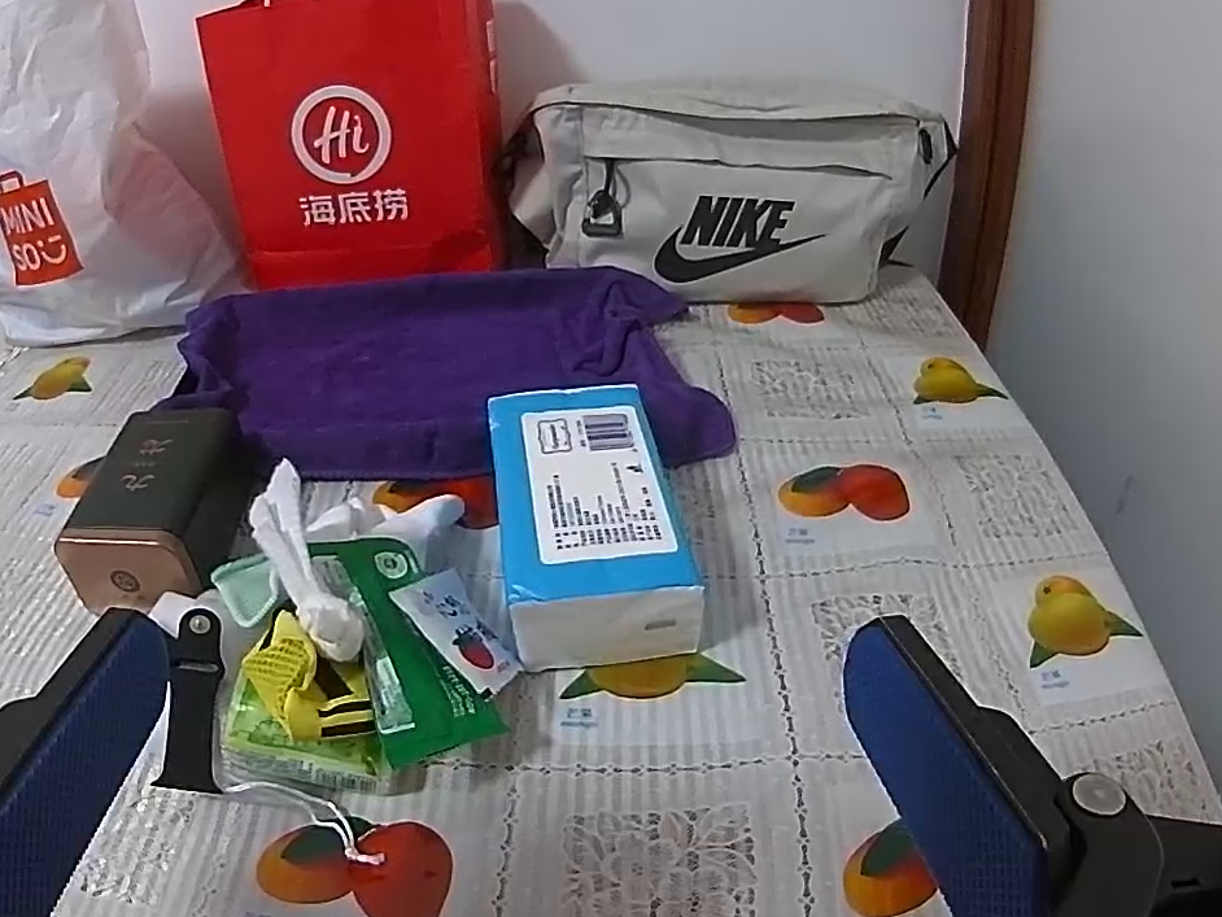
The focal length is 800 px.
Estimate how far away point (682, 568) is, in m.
0.35
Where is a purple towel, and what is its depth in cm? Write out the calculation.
Position in the image: (357, 380)
Edges: (181, 390), (671, 363)
Apparent size = √((671 − 181)² + (390 − 363)²) = 491 px
Real size ≈ 35.3 cm
Depth = focal length × real size / apparent size = 800 × 35.3 / 491 = 57.5 cm
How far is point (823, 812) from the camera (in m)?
0.29
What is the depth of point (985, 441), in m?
0.48
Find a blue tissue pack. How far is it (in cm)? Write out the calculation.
Position in the image: (602, 573)
Edges: (499, 534), (680, 517)
Apparent size = √((680 − 499)² + (534 − 517)²) = 182 px
Real size ≈ 8.6 cm
Depth = focal length × real size / apparent size = 800 × 8.6 / 182 = 37.8 cm
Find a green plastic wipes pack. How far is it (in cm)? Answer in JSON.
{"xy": [422, 697], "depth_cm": 31.3}
